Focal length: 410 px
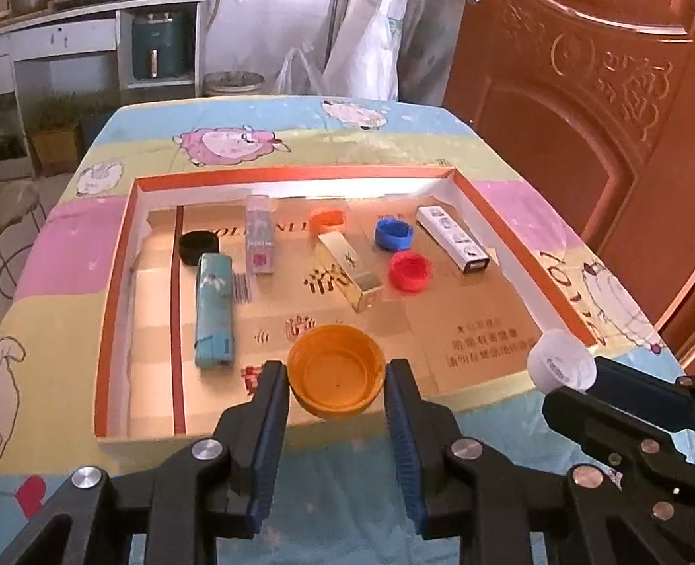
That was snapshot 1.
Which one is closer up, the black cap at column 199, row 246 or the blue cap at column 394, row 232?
The black cap
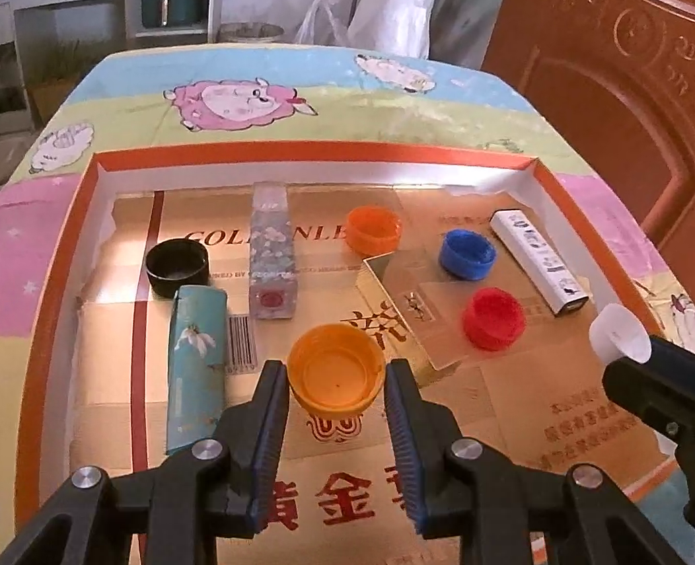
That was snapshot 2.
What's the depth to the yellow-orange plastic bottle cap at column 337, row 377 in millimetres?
125 mm
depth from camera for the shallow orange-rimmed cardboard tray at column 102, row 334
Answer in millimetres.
152 mm
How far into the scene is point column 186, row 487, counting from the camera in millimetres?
67 mm
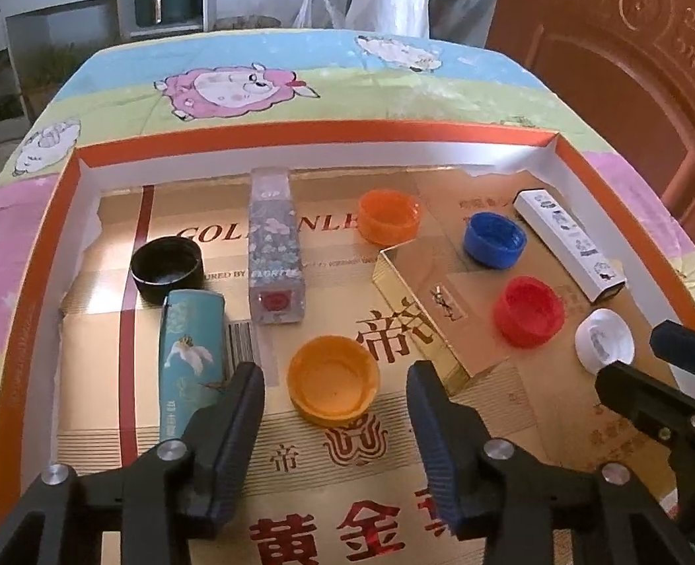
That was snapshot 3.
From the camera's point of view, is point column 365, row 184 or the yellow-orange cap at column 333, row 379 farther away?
Point column 365, row 184
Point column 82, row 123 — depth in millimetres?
242 mm
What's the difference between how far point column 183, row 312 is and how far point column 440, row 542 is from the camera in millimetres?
22 mm
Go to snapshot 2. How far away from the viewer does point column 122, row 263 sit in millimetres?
181 mm
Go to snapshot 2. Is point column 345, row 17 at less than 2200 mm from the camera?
Yes
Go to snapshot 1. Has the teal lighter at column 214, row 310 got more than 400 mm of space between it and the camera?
No
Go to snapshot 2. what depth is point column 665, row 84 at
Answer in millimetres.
428 mm
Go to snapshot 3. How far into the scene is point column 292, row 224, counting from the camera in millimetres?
159 mm
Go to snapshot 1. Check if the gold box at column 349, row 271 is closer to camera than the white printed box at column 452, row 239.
Yes
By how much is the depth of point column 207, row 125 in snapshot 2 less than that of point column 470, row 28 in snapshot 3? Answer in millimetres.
902 mm
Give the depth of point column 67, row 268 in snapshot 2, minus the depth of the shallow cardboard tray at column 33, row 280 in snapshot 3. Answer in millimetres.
32 mm
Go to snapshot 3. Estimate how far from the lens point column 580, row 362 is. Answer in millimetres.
160 mm
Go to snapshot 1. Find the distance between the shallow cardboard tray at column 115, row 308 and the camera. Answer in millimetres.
214 mm
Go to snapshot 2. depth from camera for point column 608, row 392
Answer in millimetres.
132 mm
